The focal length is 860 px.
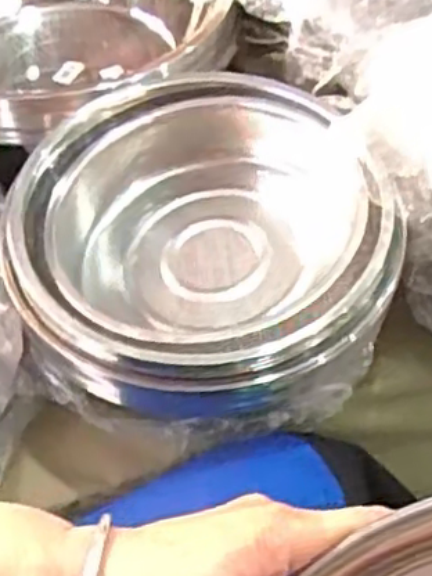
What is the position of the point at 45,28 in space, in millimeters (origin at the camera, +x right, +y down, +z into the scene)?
(-176, -268, 899)

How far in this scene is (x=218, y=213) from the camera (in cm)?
66.9

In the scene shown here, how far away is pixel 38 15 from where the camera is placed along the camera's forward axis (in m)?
0.877

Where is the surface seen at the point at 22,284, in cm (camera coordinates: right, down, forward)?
(-12.6, -0.2, 56.9)

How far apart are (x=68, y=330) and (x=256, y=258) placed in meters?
0.157

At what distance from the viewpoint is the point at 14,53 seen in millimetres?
904

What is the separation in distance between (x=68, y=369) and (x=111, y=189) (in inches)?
7.08

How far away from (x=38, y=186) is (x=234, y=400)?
20.4cm

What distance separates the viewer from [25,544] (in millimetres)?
309

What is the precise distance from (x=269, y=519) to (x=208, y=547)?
0.027m

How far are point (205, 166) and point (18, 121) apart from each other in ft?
0.495

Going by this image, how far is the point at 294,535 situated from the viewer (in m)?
0.319

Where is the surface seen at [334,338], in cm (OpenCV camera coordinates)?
(7.5, 3.2, 54.3)

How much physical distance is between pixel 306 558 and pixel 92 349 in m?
0.248

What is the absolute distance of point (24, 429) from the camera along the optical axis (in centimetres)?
63.6

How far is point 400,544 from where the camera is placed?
333 mm

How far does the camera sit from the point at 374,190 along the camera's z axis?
57.8 cm

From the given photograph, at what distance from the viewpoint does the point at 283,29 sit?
772 mm
